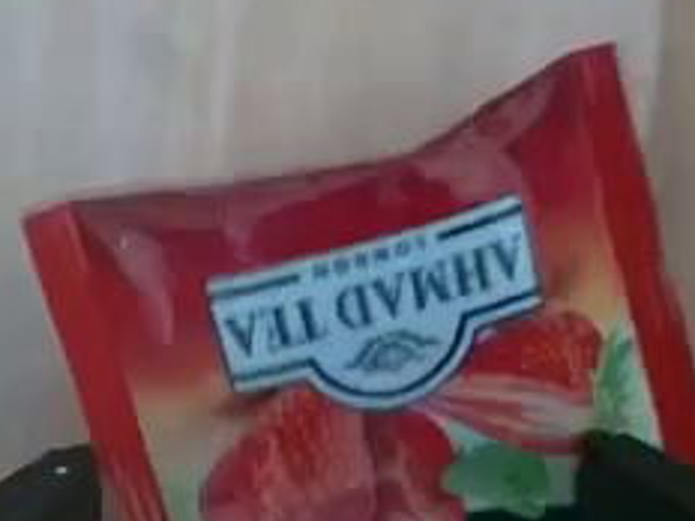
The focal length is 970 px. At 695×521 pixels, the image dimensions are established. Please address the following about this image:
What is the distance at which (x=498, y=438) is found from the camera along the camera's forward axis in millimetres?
98

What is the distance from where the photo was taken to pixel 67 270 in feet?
0.309

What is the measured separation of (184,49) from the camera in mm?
110

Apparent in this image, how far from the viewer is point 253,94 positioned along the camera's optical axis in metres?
0.110

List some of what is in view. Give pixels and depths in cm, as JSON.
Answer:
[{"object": "red tea sachet", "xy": [369, 420], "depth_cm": 9.6}]

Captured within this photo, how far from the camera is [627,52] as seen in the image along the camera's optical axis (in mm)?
113

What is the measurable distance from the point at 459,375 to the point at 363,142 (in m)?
0.030

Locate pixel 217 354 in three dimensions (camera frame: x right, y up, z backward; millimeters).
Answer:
(-13, -9, -94)

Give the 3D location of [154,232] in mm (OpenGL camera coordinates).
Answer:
(-19, 3, -94)

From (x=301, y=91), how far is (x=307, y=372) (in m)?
0.034

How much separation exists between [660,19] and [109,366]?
0.072 metres

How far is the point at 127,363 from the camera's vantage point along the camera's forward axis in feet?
0.308

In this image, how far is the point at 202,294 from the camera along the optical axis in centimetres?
9.4

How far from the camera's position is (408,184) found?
0.097 metres

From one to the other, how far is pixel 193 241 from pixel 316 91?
2.6 centimetres
